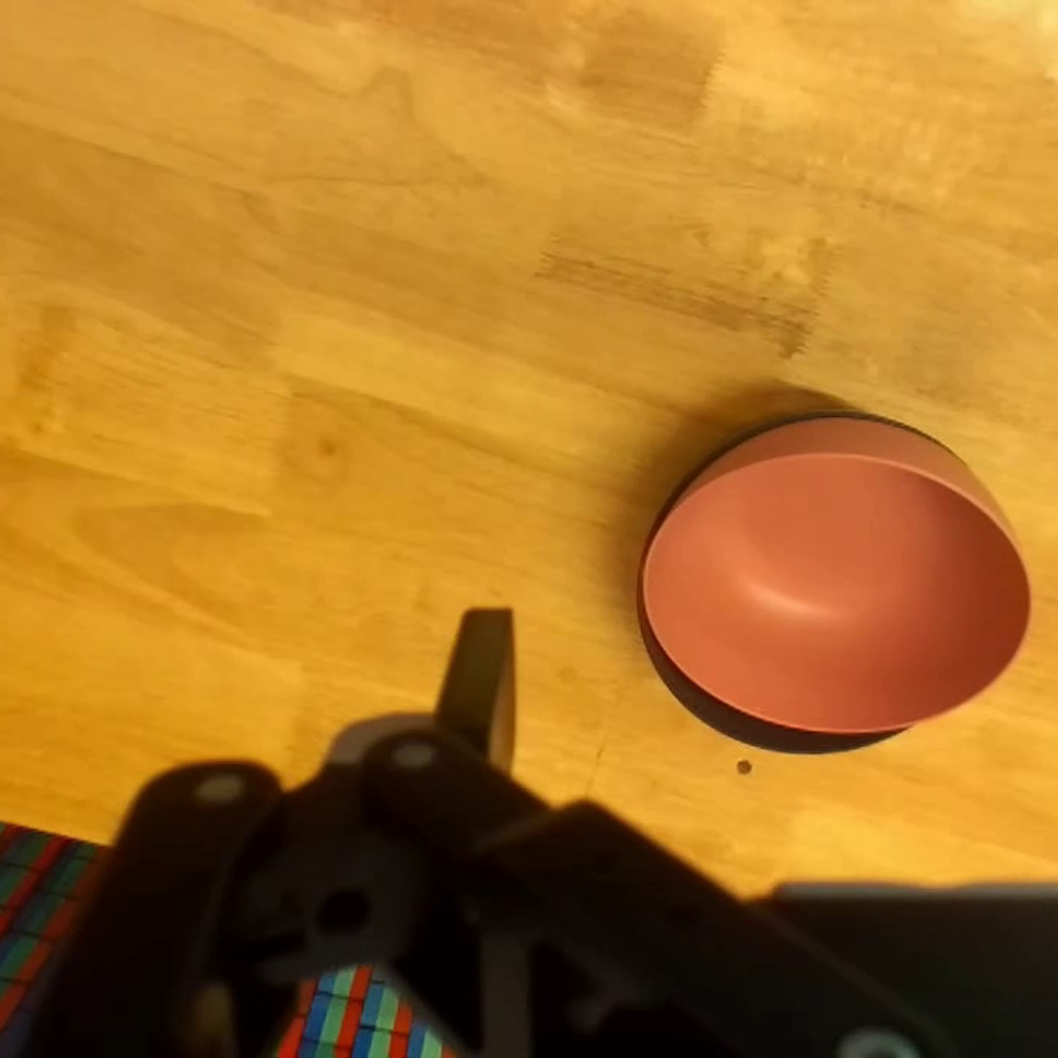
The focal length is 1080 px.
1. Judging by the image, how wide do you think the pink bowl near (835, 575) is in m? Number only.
0.173
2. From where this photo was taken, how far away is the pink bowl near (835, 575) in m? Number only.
0.562
